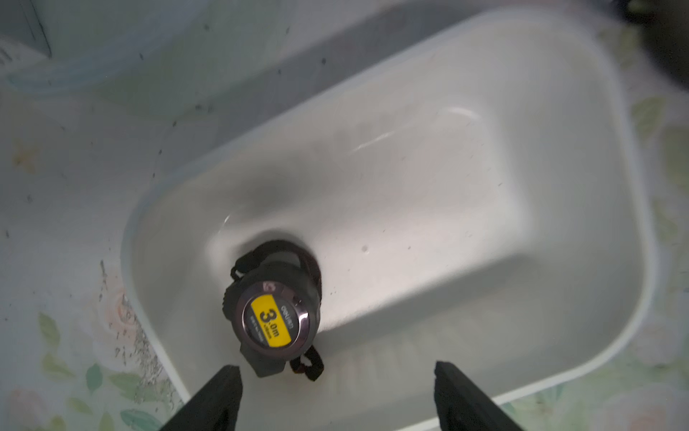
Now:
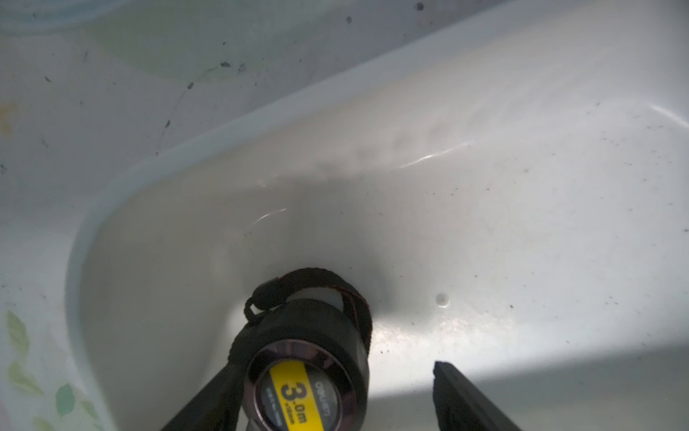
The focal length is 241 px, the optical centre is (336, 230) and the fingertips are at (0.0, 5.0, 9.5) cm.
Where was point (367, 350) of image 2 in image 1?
[319, 291]
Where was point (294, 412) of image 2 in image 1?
[270, 329]
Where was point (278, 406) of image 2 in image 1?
[259, 327]
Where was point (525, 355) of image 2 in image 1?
[423, 279]
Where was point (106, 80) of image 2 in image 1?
[108, 124]
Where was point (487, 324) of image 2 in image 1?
[396, 262]
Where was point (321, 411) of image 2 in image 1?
[287, 325]
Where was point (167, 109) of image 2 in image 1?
[158, 142]
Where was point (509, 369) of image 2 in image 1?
[414, 290]
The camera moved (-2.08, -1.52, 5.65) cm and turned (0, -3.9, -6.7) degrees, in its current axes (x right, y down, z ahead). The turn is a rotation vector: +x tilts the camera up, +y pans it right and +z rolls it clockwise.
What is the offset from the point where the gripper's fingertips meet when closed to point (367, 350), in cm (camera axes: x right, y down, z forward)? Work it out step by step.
Same point in image 1: (319, 291)
Lens distortion: small
Without the rotation = (319, 291) rotated by (0, 3.9, 6.7) degrees = (328, 289)
Disparity in y = 289 − 350 = -61 px
Pixels from centre = 289 − 230 = 59 px
Depth = (focal length × move down − pixels from centre × move ahead) ÷ disparity = (241 × (-1.52) − 59 × 5.65) ÷ (-61) = (-366.32 − 333.35) ÷ (-61) = -699.67 ÷ (-61) = 11.5 cm
Right of the camera ≈ 1.5 cm
Down from the camera ≈ 5.3 cm
From the fingertips = (right, down, depth) − fingertips = (1.5, 5.3, 11.5) − (0.0, 5.0, 9.5) = (1.5, 0.3, 2.0) cm
Between the fingers? no
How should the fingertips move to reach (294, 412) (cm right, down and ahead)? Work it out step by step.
Same point in image 1: (270, 329)
Lens distortion: small
Without the rotation = (270, 329) rotated by (0, 3.9, 6.7) degrees = (276, 320)
Disparity in y = 320 − 412 = -92 px
Pixels from centre = 320 − 230 = 90 px
Depth = (focal length × move down − pixels from centre × move ahead) ÷ disparity = (241 × (-1.52) − 90 × 5.65) ÷ (-92) = (-366.32 − 508.5) ÷ (-92) = -874.82 ÷ (-92) = 9.5 cm
Right of the camera ≈ -1.6 cm
Down from the camera ≈ 6.7 cm
From the fingertips = (right, down, depth) − fingertips = (-1.6, 6.7, 9.5) − (0.0, 5.0, 9.5) = (-1.6, 1.7, 0.0) cm
Between the fingers? maybe
